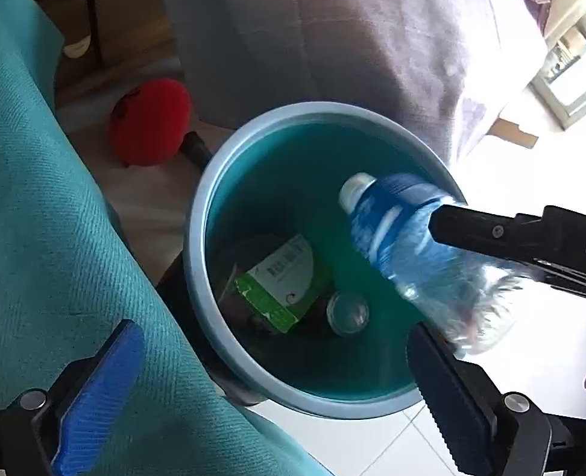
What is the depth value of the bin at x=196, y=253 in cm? 21.4 centimeters.
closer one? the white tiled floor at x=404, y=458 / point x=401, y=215 Point x=401, y=215.
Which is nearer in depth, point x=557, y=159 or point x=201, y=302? Point x=201, y=302.
